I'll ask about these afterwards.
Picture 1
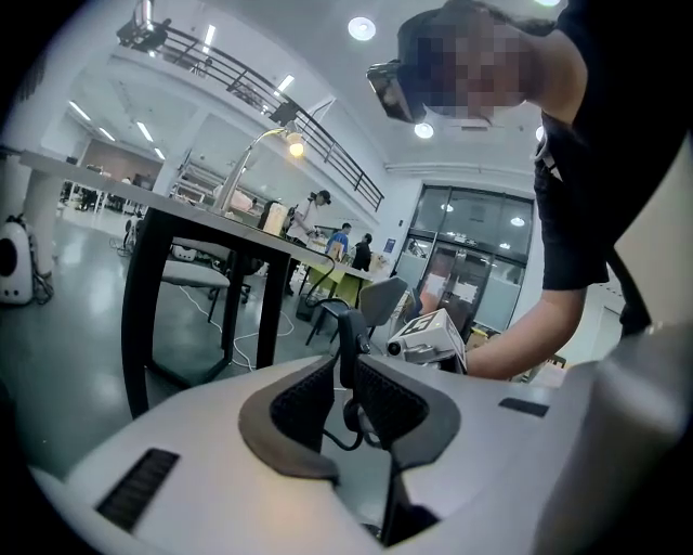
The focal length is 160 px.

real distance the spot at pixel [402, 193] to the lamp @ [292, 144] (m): 5.3
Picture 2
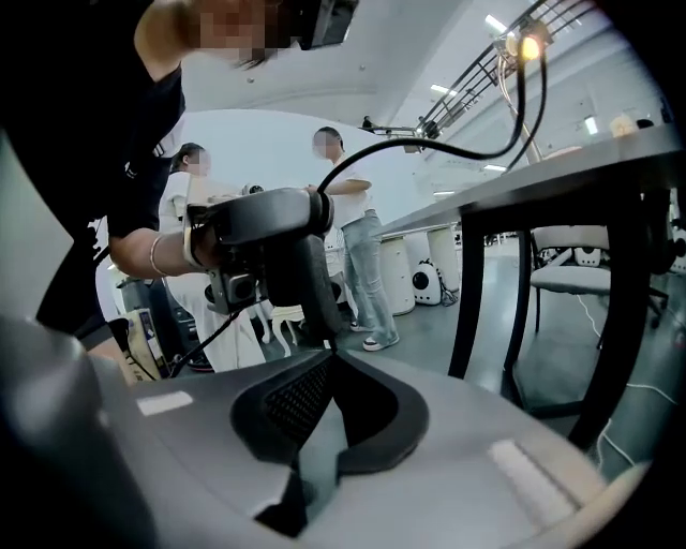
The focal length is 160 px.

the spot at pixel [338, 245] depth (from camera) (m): 1.5
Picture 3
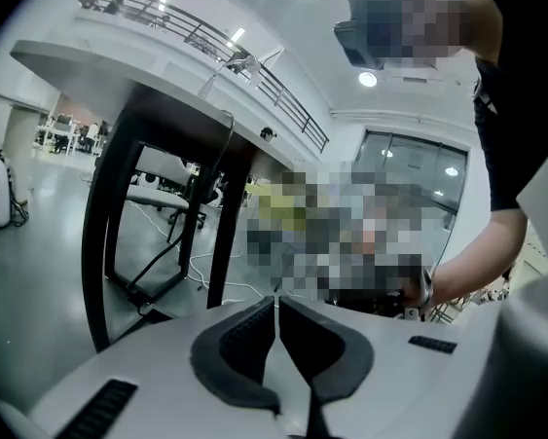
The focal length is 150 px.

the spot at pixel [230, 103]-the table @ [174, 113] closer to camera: table @ [174, 113]
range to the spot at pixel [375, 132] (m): 4.0
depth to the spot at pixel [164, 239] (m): 1.1
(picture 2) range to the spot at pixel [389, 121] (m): 4.2
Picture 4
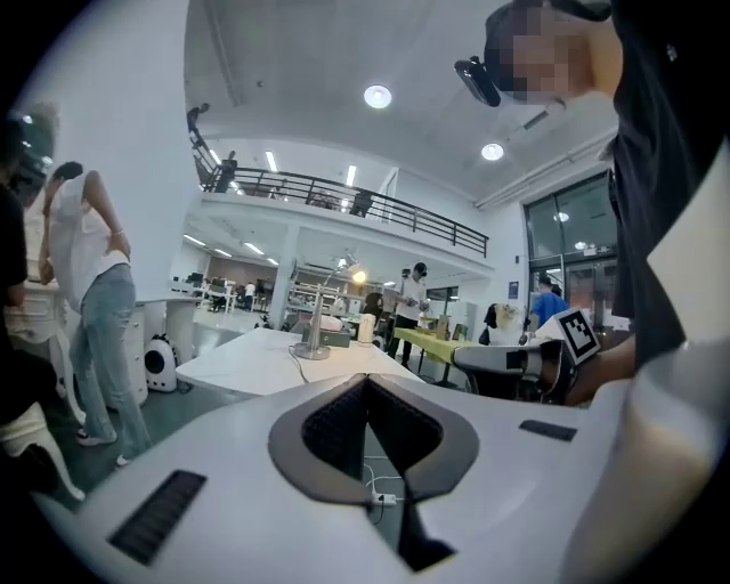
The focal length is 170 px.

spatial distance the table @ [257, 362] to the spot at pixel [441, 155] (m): 5.7
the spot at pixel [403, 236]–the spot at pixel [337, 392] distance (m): 3.9
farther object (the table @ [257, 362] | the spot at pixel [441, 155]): spot at pixel [441, 155]
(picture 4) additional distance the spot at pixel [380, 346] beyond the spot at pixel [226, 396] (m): 2.9
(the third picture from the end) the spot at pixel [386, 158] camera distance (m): 1.9
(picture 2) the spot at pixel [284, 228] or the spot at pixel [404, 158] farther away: spot at pixel [404, 158]
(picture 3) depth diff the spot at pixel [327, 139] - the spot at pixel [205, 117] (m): 4.8
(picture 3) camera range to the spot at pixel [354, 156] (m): 4.2
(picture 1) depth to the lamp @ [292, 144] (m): 0.5
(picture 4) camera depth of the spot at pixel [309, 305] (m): 3.5
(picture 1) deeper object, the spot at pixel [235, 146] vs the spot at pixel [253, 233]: spot at pixel [235, 146]
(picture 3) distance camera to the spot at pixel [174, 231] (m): 1.4
